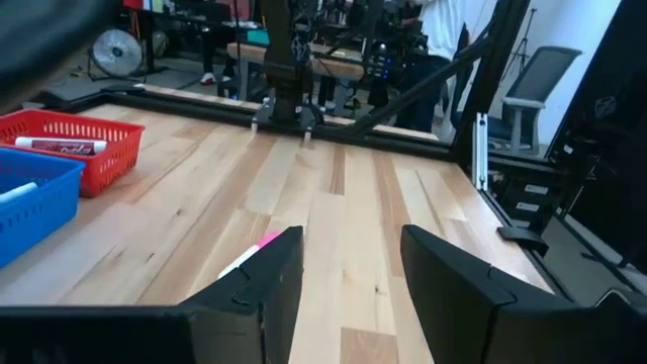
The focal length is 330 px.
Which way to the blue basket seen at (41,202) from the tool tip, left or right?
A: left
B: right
A
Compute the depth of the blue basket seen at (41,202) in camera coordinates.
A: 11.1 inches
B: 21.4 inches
A
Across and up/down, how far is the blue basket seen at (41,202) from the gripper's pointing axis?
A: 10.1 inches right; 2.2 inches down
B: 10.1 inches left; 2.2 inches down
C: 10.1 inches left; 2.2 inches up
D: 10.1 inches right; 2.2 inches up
B
